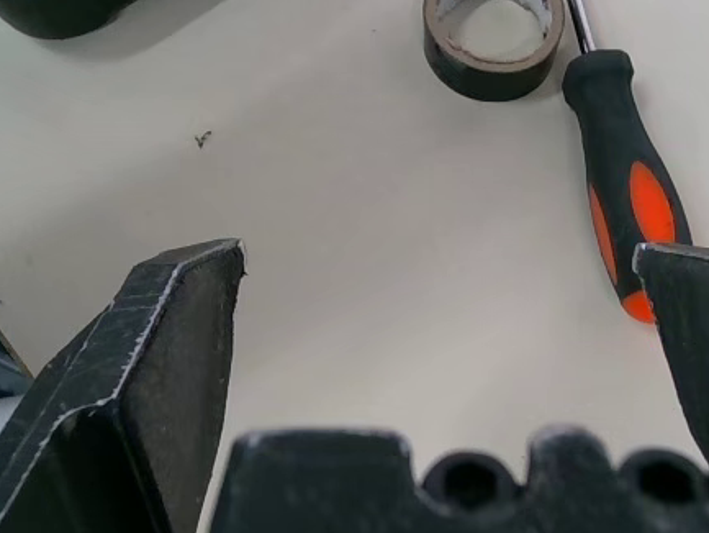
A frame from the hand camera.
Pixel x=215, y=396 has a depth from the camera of eighty-seven millimetres.
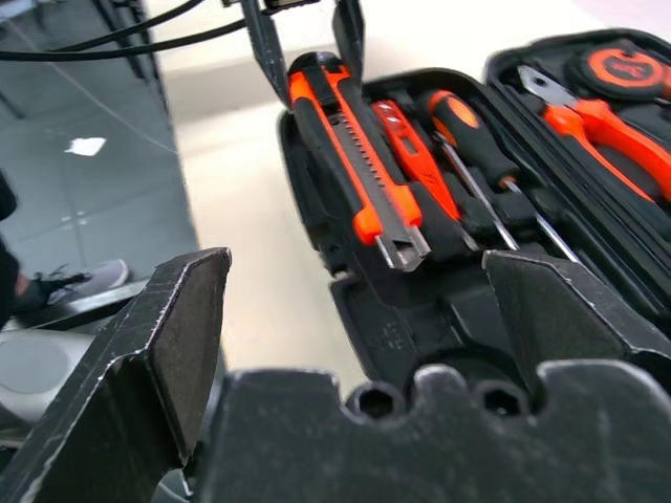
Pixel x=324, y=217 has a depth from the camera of two hundred sixteen millimetres.
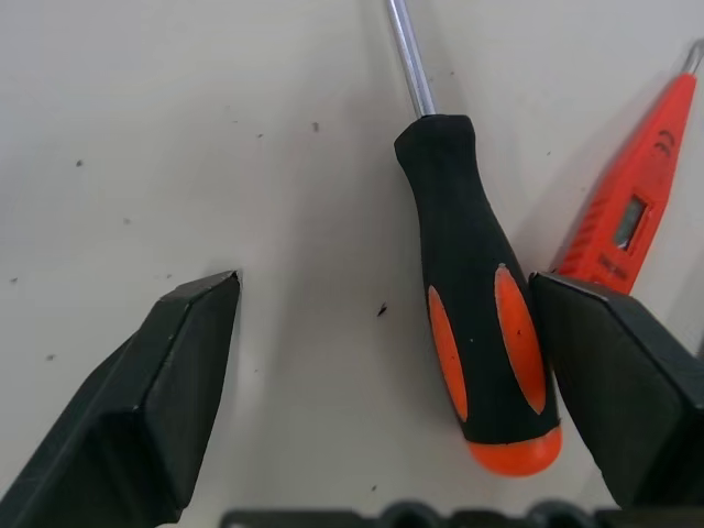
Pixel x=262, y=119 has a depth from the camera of one hundred eight millimetres.
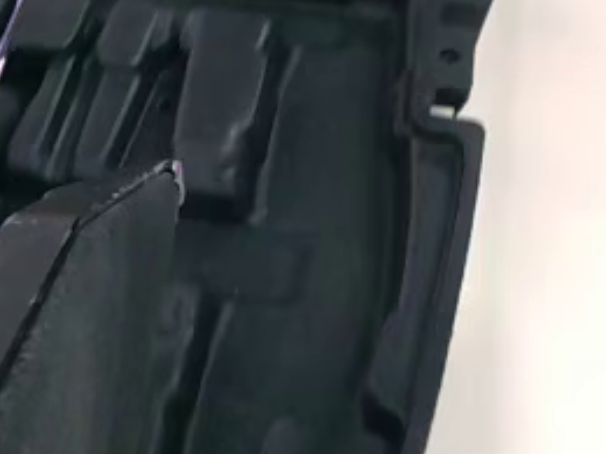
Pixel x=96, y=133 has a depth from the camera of two hundred twenty-one millimetres.
